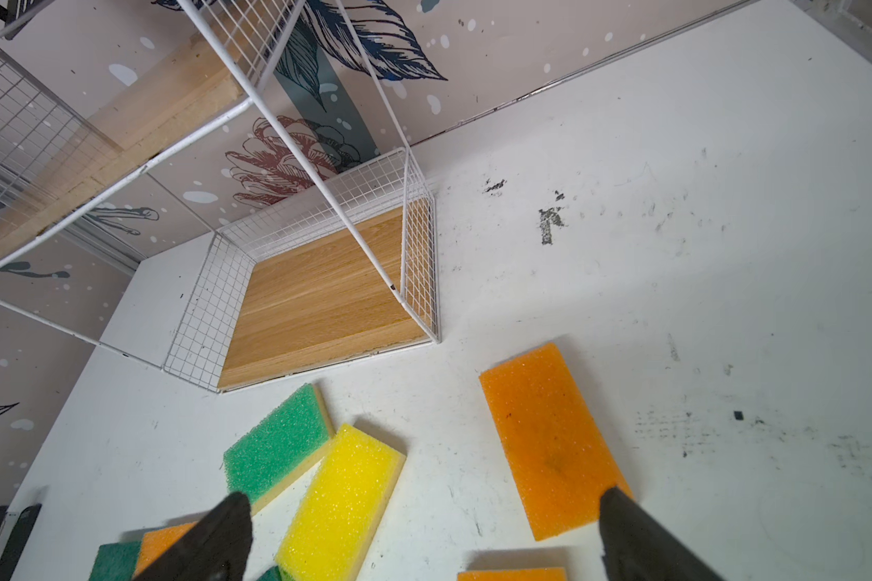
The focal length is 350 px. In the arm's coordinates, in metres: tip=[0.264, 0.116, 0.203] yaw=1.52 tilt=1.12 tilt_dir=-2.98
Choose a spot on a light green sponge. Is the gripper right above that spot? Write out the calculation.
Light green sponge: at (268, 459)
Spot straight below the gripper: (531, 544)
Offset right in the image ≈ -0.238 m
Offset up in the image ≈ 0.070 m
Image right, in the arm's axes = (cos(yaw), sin(yaw)) = (cos(1.52), sin(1.52)) = (0.051, 0.999)
Image up, in the arm's axes = (-sin(yaw), cos(yaw)) = (-0.999, 0.051)
Move = offset right × image right + offset up × image up = -0.238 × (0.051, 0.999) + 0.070 × (-0.999, 0.051) = (-0.082, -0.234) m
New position = tip + move = (0.264, 0.116) + (-0.082, -0.234) = (0.182, -0.118) m
Distance to move = √((-0.082)² + (-0.234)²) = 0.248 m
Lined up (within 0.02 m)? 0.248 ≥ 0.02, so no
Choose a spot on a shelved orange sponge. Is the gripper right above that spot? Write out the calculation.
Shelved orange sponge: at (562, 463)
Spot straight below the gripper: (531, 544)
Offset right in the image ≈ 0.032 m
Offset up in the image ≈ 0.042 m
Image right, in the arm's axes = (cos(yaw), sin(yaw)) = (cos(1.52), sin(1.52)) = (0.051, 0.999)
Image up, in the arm's axes = (-sin(yaw), cos(yaw)) = (-0.999, 0.051)
Move = offset right × image right + offset up × image up = 0.032 × (0.051, 0.999) + 0.042 × (-0.999, 0.051) = (-0.040, 0.034) m
New position = tip + move = (0.264, 0.116) + (-0.040, 0.034) = (0.224, 0.150) m
Distance to move = √((-0.040)² + 0.034²) = 0.052 m
Lined up (within 0.02 m)? 0.052 ≥ 0.02, so no
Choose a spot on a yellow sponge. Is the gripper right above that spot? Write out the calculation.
Yellow sponge: at (334, 526)
Spot straight below the gripper: (531, 544)
Offset right in the image ≈ -0.151 m
Offset up in the image ≈ 0.013 m
Image right, in the arm's axes = (cos(yaw), sin(yaw)) = (cos(1.52), sin(1.52)) = (0.051, 0.999)
Image up, in the arm's axes = (-sin(yaw), cos(yaw)) = (-0.999, 0.051)
Move = offset right × image right + offset up × image up = -0.151 × (0.051, 0.999) + 0.013 × (-0.999, 0.051) = (-0.021, -0.150) m
New position = tip + move = (0.264, 0.116) + (-0.021, -0.150) = (0.243, -0.034) m
Distance to move = √((-0.021)² + (-0.150)²) = 0.151 m
Lined up (within 0.02 m)? 0.151 ≥ 0.02, so no
